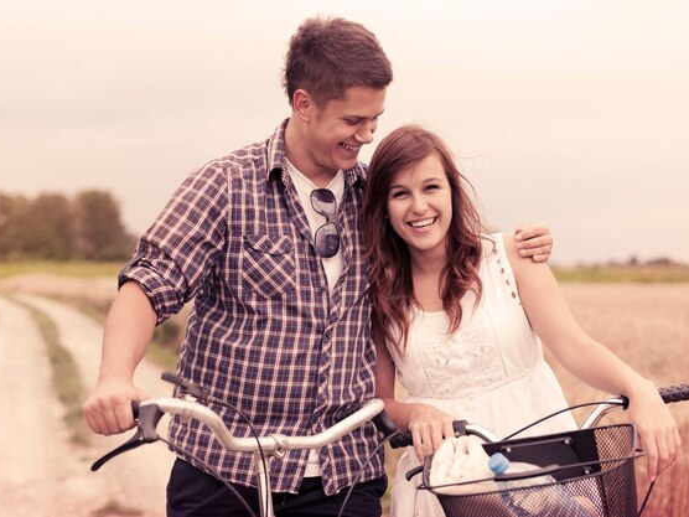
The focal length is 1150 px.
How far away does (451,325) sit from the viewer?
3.48 m

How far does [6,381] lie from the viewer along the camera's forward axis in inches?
707

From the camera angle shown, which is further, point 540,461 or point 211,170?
point 211,170

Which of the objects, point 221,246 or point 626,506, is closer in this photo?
point 626,506

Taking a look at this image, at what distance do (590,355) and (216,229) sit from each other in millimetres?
1133

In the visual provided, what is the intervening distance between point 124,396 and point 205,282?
81 centimetres

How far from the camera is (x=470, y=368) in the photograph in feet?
11.5

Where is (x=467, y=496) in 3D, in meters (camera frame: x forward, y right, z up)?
(2.52, 0.27, -0.52)

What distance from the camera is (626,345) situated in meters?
10.9

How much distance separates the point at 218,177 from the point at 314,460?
2.92 ft

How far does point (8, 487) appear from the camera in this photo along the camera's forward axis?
1112cm

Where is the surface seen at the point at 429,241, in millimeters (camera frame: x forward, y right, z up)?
(3399, 251, 51)

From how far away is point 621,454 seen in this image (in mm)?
2836

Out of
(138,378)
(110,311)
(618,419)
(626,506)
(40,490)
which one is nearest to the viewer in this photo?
(626,506)

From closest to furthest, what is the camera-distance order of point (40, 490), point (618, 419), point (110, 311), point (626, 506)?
point (626, 506), point (110, 311), point (618, 419), point (40, 490)

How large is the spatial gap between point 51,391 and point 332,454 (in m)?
14.5

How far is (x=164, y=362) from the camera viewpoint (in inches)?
631

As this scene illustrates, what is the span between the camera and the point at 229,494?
3411 mm

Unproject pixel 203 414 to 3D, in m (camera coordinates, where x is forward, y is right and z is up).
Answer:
(2.68, -0.33, -0.36)

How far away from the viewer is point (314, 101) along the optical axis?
11.3 feet

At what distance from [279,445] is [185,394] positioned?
0.27 metres

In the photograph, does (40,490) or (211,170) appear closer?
(211,170)

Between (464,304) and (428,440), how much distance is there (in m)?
0.60
